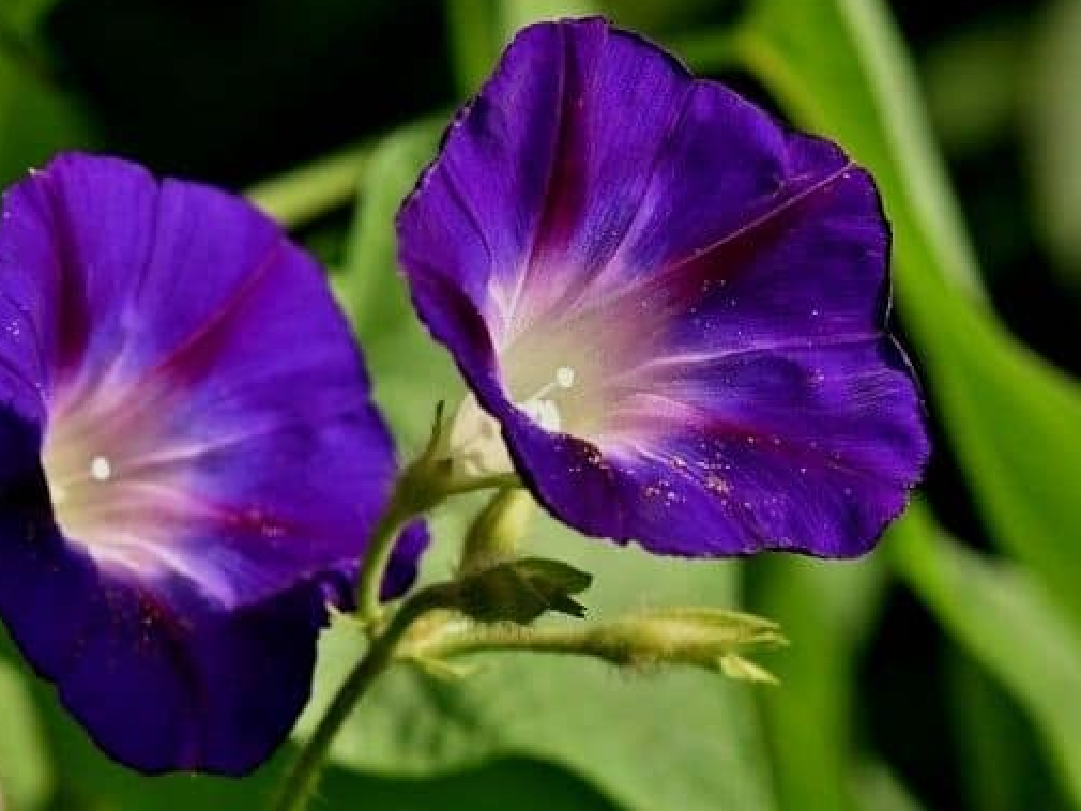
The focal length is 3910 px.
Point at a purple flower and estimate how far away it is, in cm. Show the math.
Position in the image: (159, 458)
Endpoints: (108, 159), (215, 771)
Apparent span = √((215 - 108)² + (771 - 159)²) = 621 px
Actual span ≈ 6.6 cm
Distance = focal length × actual span / apparent span = 3910 × 6.6 / 621 = 41.6 cm
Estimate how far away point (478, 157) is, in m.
0.376
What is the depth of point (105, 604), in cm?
39.4
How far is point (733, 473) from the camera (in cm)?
38.4
